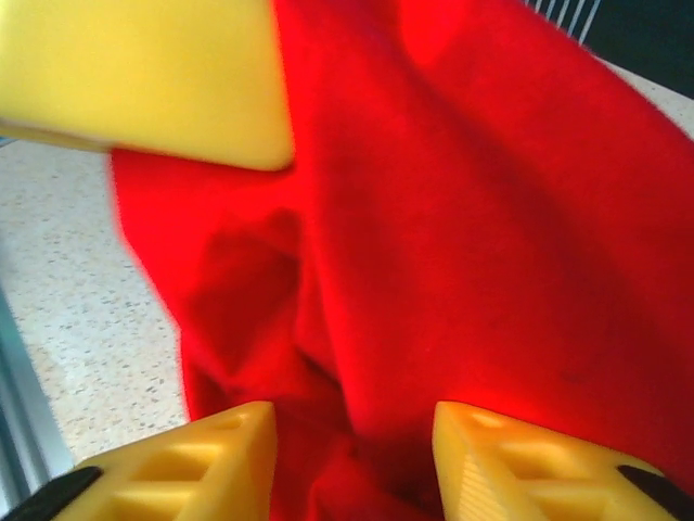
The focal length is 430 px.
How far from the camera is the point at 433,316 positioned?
7.7 cm

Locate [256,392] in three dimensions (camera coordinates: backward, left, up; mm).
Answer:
(-91, 20, -27)

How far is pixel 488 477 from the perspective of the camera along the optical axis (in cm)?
6.1

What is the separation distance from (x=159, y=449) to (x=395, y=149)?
0.202 ft

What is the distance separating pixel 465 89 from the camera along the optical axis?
0.065m

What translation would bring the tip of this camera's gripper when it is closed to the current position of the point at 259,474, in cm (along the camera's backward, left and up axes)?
(1.4, 1.8, -0.5)

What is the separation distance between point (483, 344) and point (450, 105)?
0.042 m

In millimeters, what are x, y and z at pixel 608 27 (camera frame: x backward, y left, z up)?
(-507, -314, 286)

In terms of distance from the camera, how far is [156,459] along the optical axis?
6.9cm

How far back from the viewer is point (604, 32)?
513mm

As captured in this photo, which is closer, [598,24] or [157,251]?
[157,251]

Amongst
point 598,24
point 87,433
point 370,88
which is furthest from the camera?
point 598,24

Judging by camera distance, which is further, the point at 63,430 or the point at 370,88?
the point at 63,430

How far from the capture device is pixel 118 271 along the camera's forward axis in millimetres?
399

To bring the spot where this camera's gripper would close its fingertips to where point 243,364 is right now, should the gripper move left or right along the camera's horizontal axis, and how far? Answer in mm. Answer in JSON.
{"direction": "left", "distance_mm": 23}

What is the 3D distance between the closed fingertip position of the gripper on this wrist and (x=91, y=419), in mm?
318

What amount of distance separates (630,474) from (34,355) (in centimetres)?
43.1

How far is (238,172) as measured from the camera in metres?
0.061

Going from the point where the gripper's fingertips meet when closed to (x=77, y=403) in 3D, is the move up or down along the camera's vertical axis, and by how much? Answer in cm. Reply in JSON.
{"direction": "down", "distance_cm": 7.5}

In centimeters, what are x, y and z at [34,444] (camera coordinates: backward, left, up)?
(-32.3, 24.2, -13.8)

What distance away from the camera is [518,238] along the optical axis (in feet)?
0.230

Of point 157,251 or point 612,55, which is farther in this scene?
point 612,55

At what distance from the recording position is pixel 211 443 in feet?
0.234

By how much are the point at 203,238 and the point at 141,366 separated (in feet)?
1.074

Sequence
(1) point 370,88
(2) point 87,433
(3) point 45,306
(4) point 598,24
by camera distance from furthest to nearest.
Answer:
(4) point 598,24 → (3) point 45,306 → (2) point 87,433 → (1) point 370,88

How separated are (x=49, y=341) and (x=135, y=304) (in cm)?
7.6
